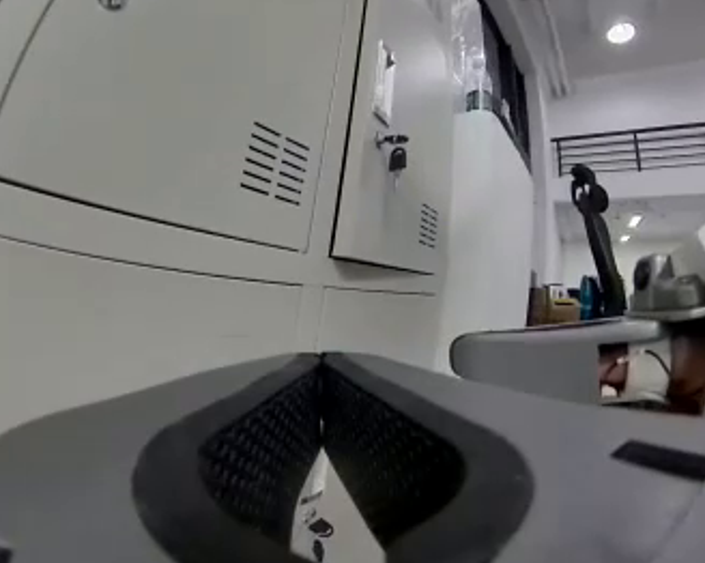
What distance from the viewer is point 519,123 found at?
15.075 feet

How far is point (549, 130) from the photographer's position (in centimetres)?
529.0

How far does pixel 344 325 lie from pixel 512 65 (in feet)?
19.69

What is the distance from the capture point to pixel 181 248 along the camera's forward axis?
21.0 centimetres

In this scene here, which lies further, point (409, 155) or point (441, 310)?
point (441, 310)

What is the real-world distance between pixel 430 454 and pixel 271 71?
289 millimetres

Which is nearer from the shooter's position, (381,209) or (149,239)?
(149,239)

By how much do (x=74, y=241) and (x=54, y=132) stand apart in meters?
0.07

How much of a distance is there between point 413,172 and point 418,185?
0.02m

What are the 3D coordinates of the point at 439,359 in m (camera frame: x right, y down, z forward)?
(0.149, 0.138, 0.573)

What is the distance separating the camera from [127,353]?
0.19 metres

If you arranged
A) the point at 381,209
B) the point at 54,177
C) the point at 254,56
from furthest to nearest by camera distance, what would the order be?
the point at 381,209 > the point at 254,56 > the point at 54,177

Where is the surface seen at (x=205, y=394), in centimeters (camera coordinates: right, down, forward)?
(-3.7, 3.0, 8.0)

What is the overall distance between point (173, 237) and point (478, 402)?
206mm

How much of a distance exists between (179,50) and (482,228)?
1.740 ft

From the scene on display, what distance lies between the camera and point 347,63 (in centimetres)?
30.7

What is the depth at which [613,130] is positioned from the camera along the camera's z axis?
4600 millimetres

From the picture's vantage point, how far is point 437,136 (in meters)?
0.49

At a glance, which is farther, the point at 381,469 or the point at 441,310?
the point at 441,310

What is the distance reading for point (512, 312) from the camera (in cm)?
77.7

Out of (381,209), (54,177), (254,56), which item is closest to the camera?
(54,177)

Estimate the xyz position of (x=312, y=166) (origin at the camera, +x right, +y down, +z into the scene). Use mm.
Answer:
(-38, -109, 293)

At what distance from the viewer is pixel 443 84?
1.657ft
